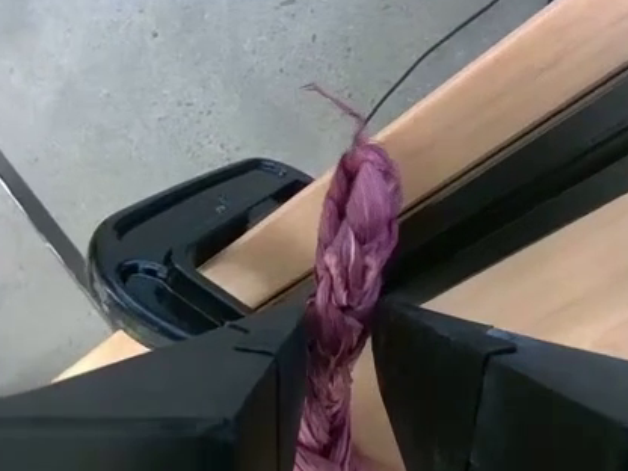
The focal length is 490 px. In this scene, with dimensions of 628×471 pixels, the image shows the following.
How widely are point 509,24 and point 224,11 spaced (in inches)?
19.70

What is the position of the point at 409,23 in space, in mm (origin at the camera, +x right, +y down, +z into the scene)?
(157, -350, 812)

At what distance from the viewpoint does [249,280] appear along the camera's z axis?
142mm

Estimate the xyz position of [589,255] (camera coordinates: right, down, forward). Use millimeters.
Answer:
(67, 5, 121)

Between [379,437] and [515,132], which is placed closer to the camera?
[515,132]

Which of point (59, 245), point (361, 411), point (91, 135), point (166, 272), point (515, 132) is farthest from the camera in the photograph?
point (59, 245)

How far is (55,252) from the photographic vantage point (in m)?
1.221

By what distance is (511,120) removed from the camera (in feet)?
0.351

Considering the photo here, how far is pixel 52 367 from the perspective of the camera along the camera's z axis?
4.414 ft

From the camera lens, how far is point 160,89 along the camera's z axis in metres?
0.997

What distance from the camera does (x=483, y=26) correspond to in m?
0.778

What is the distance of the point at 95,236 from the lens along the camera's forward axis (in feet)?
0.459

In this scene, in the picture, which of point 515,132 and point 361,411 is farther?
point 361,411

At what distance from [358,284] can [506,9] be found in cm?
80.5

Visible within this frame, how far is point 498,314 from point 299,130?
82.1 centimetres

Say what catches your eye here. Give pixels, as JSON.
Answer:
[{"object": "braided purple strand", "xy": [346, 290]}]

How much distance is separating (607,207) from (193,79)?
0.953 m

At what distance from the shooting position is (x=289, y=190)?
20.9cm
